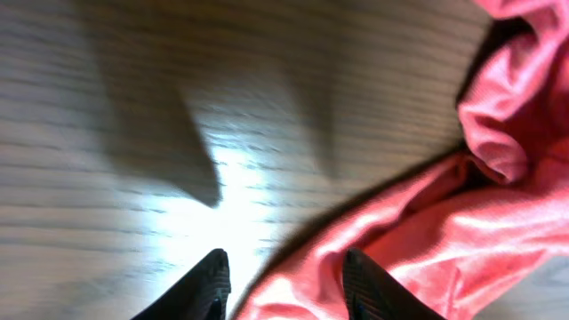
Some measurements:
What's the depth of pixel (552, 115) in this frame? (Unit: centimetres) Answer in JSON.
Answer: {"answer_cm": 11.5}
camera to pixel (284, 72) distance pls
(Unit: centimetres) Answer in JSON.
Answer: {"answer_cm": 8.8}
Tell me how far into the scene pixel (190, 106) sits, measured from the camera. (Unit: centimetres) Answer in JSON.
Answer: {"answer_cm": 8.6}
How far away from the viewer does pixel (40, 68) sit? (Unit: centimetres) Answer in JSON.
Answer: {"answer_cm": 7.2}
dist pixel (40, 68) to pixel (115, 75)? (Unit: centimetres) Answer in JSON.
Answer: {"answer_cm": 1.7}
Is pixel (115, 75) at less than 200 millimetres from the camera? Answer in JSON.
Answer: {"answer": true}
